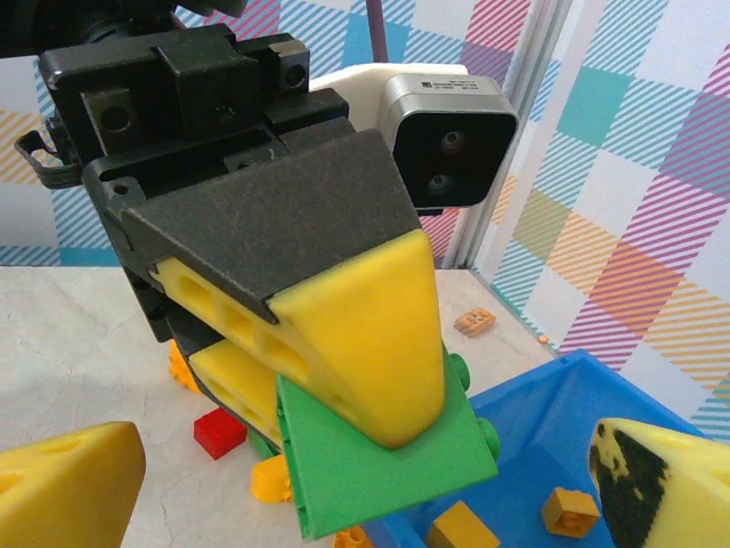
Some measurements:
Question for the scene: gripper goes 0.11m ahead in its facing direction — is the blue bin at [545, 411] still beyond it?
yes
how much to nudge the hand left or right for the green lego at [350, 482]
Measure in m.
0.003m left
Compute the lateral displacement of the blue bin from the center of the fingertips. Measure in m.
0.171m right
